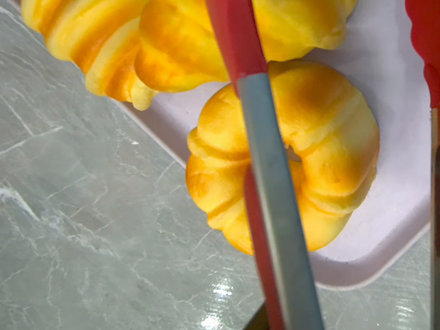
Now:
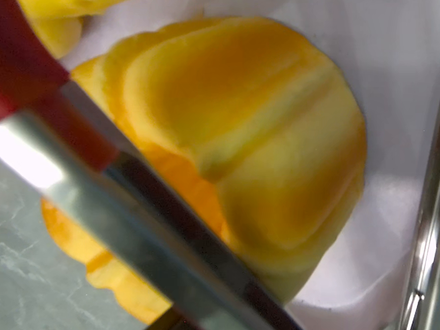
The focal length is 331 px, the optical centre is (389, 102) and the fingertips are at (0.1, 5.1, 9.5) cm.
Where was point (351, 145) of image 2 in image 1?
[373, 143]
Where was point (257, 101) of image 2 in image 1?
[331, 111]
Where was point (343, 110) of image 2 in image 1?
[369, 122]
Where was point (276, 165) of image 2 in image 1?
[341, 147]
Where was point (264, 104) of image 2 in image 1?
[334, 114]
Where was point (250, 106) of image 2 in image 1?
[328, 114]
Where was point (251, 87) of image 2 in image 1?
[327, 103]
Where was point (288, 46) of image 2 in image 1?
[339, 82]
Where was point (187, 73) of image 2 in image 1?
[298, 92]
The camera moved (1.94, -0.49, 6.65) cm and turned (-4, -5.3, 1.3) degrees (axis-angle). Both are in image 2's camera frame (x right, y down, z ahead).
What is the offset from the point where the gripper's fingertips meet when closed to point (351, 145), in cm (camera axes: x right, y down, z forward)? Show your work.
Same point in image 1: (373, 143)
Lens distortion: small
Corrected for the turn = (373, 143) rotated by (4, 5.3, -1.3) degrees = (404, 120)
Disparity in x = 404 − 351 = 53 px
Pixels from centre = 404 − 389 = 15 px
Depth = (focal length × move right − pixels from centre × move ahead) ÷ disparity = (331 × 1.94 − 15 × 6.65) ÷ 53 = (642.14 − 99.75) ÷ 53 = 542.39 ÷ 53 = 10.2 cm
Right of the camera = (x − centre x) × depth ÷ focal length = (351 − 389) × 10.2 ÷ 331 = -1.2 cm
Down from the camera = (y − centre y) × depth ÷ focal length = (145 − 102) × 10.2 ÷ 331 = 1.3 cm
Offset = (right, down, depth) − fingertips = (-1.2, 1.3, 10.2) − (0.1, 5.1, 9.5) = (-1.3, -3.8, 0.7) cm
Would closing now pinch that exact spot? no
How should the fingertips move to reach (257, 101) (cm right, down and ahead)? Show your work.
Same point in image 1: (331, 111)
Lens distortion: small
Corrected for the turn = (331, 111) rotated by (4, 5.3, -1.3) degrees = (362, 89)
Disparity in x = 362 − 257 = 105 px
Pixels from centre = 362 − 389 = -27 px
Depth = (focal length × move right − pixels from centre × move ahead) ÷ disparity = (331 × 1.94 − (-27) × 6.65) ÷ 105 = (642.14 − (-179.55)) ÷ 105 = 821.69 ÷ 105 = 7.8 cm
Right of the camera = (x − centre x) × depth ÷ focal length = (257 − 389) × 7.8 ÷ 331 = -3.1 cm
Down from the camera = (y − centre y) × depth ÷ focal length = (101 − 102) × 7.8 ÷ 331 = 0.0 cm
Offset = (right, down, depth) − fingertips = (-3.1, 0.0, 7.8) − (0.1, 5.1, 9.5) = (-3.2, -5.1, -1.7) cm
Would closing now pinch that exact spot? no
